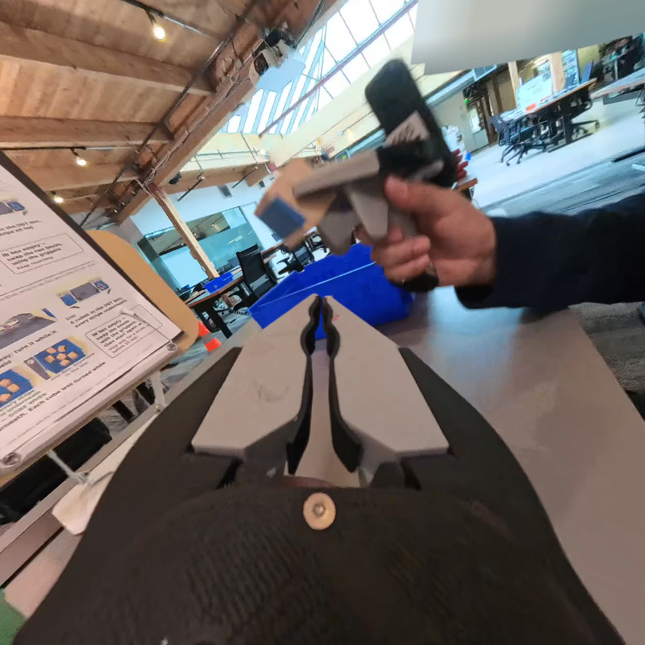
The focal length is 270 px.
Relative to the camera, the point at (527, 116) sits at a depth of 4.565m.
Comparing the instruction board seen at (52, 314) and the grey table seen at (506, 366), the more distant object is the instruction board.
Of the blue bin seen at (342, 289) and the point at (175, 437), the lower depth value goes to the point at (175, 437).
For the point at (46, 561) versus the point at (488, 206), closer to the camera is the point at (46, 561).
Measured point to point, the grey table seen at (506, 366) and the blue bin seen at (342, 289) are 0.234m apart.
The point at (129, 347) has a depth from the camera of 0.385m.
